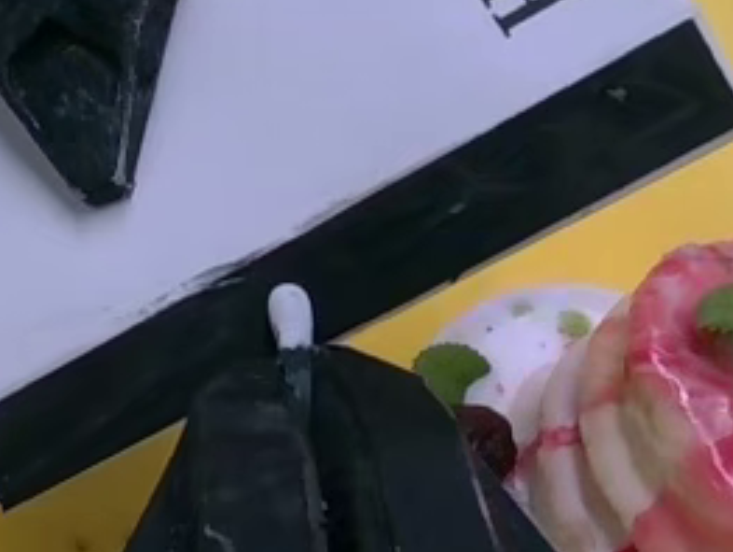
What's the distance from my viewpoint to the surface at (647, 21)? The camera is 10.8 centimetres from the surface at (647, 21).
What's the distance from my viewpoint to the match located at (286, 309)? The camera is 10.7 centimetres from the match located at (286, 309).
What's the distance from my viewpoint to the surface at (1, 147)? The camera is 12.1 centimetres from the surface at (1, 147).
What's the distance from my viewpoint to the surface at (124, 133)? The camera is 11.3 centimetres from the surface at (124, 133).
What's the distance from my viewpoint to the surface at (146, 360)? The camera is 11.1 centimetres from the surface at (146, 360).
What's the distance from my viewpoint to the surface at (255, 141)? The camera is 11.5 centimetres from the surface at (255, 141).
